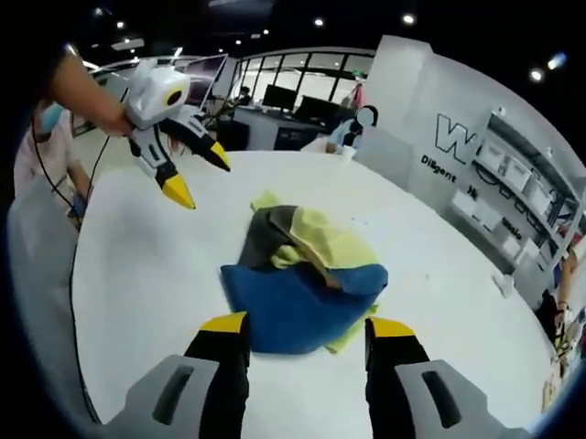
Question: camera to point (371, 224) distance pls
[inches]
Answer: 18.6

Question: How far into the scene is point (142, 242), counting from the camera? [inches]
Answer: 9.0

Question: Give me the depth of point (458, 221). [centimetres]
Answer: 177.3

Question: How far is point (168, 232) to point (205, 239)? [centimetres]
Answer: 6.9

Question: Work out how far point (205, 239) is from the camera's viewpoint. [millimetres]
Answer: 283

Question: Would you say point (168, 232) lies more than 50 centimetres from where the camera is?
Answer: No.

